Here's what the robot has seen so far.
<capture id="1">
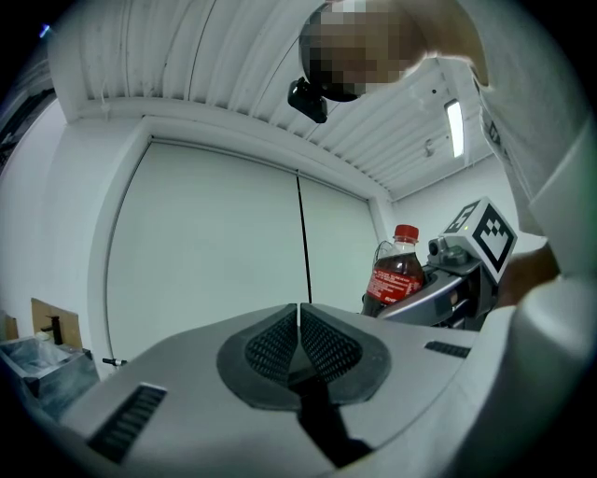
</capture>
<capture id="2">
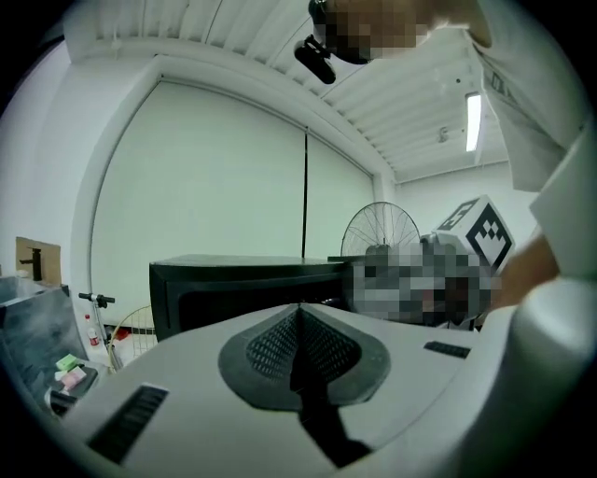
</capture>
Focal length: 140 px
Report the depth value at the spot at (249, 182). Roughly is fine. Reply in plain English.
Its depth is about 1.0 m.

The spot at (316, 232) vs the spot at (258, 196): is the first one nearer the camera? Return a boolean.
False

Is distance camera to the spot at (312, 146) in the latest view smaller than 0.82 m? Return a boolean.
False

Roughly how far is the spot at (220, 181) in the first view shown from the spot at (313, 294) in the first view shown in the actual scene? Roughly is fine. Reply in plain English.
roughly 1.3 m

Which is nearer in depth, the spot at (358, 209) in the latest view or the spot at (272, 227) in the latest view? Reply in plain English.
The spot at (272, 227) in the latest view is closer to the camera.

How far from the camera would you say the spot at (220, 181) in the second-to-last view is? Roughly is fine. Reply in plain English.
1.1 m.

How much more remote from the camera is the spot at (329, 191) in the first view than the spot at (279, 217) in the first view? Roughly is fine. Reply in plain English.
It's 0.5 m farther away.

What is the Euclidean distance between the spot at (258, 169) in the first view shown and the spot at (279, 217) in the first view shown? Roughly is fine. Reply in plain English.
Straight line: 0.6 m.

